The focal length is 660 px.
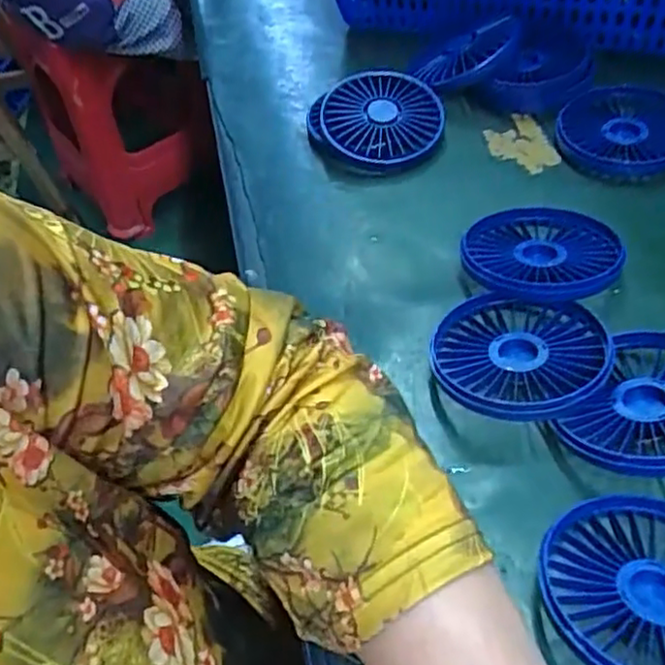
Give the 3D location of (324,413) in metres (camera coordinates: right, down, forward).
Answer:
(-0.003, 0.031, 0.252)

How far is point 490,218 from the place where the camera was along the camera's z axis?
1.346 feet

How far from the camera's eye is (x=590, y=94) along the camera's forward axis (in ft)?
1.56

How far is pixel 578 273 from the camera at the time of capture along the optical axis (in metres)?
0.37

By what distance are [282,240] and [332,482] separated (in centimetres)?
22.1

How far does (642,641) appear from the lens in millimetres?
247

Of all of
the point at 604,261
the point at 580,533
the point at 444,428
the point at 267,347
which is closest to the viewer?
the point at 267,347

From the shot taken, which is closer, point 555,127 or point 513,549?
point 513,549

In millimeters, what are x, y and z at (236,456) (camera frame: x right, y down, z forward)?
(-37, 48, 255)

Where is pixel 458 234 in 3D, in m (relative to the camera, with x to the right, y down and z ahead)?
(0.078, -0.061, 0.410)

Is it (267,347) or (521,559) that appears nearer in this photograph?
(267,347)

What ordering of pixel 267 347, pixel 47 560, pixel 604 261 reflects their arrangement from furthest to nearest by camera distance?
1. pixel 604 261
2. pixel 267 347
3. pixel 47 560

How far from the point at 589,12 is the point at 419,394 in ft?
1.17

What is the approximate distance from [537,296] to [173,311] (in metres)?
0.21

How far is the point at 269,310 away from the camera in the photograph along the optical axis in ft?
0.91

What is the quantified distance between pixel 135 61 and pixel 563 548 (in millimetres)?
1124

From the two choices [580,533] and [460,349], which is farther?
[460,349]

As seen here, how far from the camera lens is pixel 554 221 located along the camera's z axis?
1.331ft

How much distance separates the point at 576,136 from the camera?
1.510ft

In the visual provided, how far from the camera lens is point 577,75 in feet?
1.59

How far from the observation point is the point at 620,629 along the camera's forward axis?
249 millimetres

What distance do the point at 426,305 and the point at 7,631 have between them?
26.9 cm

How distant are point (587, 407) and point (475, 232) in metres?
0.14
